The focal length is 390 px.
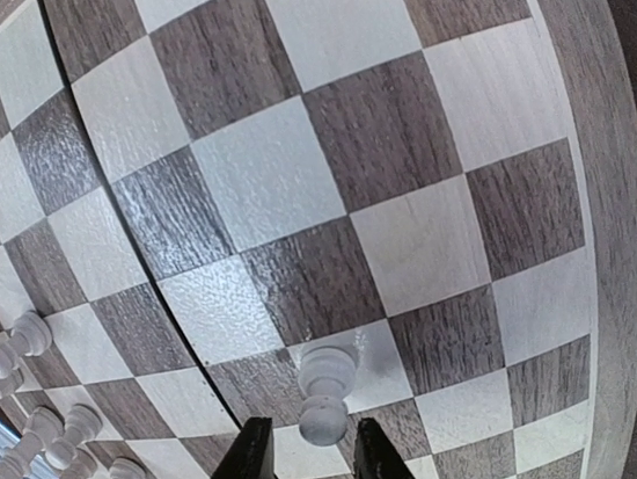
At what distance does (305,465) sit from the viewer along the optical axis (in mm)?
128

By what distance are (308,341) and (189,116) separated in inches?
2.66

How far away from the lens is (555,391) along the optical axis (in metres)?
0.11

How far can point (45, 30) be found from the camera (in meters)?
0.08

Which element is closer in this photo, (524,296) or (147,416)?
(524,296)

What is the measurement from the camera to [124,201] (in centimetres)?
9.8

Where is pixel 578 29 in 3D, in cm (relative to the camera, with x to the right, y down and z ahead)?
(6.5, -5.1, 7.3)

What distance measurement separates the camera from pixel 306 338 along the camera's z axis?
10.7 centimetres

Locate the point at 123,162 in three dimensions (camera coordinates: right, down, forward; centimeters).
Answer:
(-5.2, -2.0, 9.4)

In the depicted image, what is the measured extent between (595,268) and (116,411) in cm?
17.2

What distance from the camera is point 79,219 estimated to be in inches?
3.99

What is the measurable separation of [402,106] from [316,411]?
0.241ft

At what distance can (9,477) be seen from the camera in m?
0.10

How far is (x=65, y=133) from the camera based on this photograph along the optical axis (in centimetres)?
9.3

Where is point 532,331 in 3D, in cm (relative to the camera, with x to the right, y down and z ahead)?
(6.2, 2.7, 10.1)

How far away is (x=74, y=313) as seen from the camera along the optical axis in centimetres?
11.4

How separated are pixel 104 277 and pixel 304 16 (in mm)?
92

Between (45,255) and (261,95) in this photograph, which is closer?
(261,95)

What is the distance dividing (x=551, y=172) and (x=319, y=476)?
0.13 m

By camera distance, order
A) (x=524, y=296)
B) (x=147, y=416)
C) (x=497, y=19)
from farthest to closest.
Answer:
(x=147, y=416), (x=524, y=296), (x=497, y=19)

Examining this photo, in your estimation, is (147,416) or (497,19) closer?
(497,19)

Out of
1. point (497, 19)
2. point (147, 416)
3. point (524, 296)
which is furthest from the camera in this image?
point (147, 416)

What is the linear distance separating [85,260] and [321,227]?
7.3 centimetres
